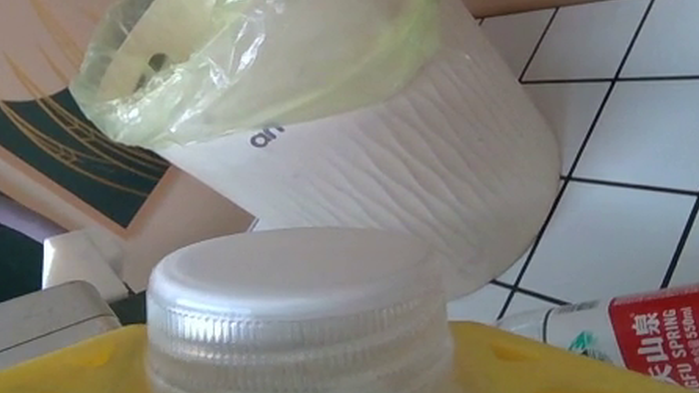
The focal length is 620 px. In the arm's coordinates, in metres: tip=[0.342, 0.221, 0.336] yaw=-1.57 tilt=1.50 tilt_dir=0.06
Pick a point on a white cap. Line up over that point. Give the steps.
White cap: pixel (296, 326)
Spot straight below the gripper: (301, 356)
Error right in the picture: about 0.013 m
Error up in the picture: about -0.011 m, ignoring height (the point only appears above the landing spot because of the viewpoint)
Picture right, in the arm's axes = (cos(yaw), sin(yaw)) = (cos(-1.57), sin(-1.57)) = (0.001, -1.000)
Picture up, in the arm's axes = (-sin(yaw), cos(yaw)) = (1.000, 0.001)
Move = error right * picture right + error up * picture up = 0.013 * (0.001, -1.000) + (-0.011) * (1.000, 0.001) = (-0.011, -0.013) m
Target = tip + move = (0.342, 0.221) + (-0.011, -0.013) = (0.331, 0.208) m
Length of the move = sqrt((-0.011)^2 + (-0.013)^2) = 0.017 m
Lined up before moving (within 0.02 m)? 0.017 < 0.02, so yes
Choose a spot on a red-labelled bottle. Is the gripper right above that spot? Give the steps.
Red-labelled bottle: pixel (680, 334)
Spot straight below the gripper: (301, 356)
Error right in the picture: about 0.029 m
Error up in the picture: about 0.143 m
Picture right, in the arm's axes = (cos(yaw), sin(yaw)) = (cos(-1.57), sin(-1.57)) = (0.001, -1.000)
Picture up, in the arm's axes = (-sin(yaw), cos(yaw)) = (1.000, 0.001)
Move = error right * picture right + error up * picture up = 0.029 * (0.001, -1.000) + 0.143 * (1.000, 0.001) = (0.143, -0.029) m
Target = tip + move = (0.342, 0.221) + (0.143, -0.029) = (0.485, 0.192) m
Length of the move = sqrt(0.143^2 + (-0.029)^2) = 0.146 m
Lined up (within 0.02 m)? 0.146 >= 0.02, so no
